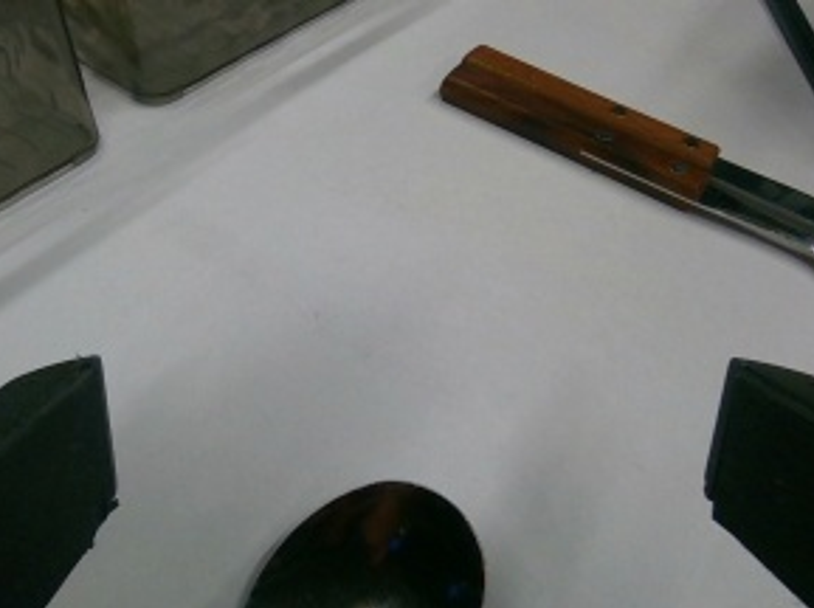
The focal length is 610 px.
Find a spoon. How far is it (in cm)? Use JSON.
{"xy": [359, 584], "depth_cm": 11.4}
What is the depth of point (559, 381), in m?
0.160
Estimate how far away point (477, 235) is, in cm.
19.1
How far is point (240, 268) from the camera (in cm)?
17.6
